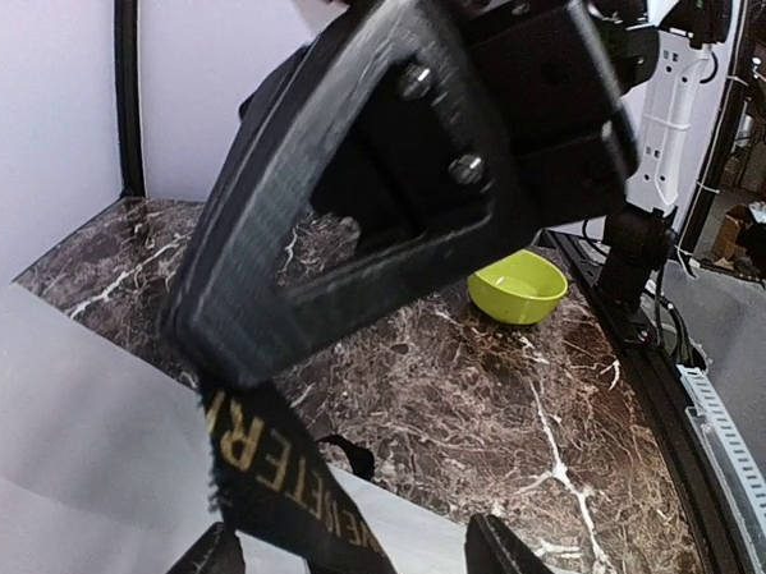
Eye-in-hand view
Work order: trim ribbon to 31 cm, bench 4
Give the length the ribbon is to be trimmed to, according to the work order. 31 cm
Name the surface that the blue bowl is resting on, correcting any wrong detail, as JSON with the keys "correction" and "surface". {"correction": "the bowl is yellow-green, not blue", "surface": "brown marbled tabletop with white veins"}
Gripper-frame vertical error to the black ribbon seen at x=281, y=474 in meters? up by 0.033 meters
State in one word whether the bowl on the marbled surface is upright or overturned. Upright
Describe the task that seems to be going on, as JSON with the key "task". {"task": "handling a dark ribbon with gold lettering using robot grippers"}
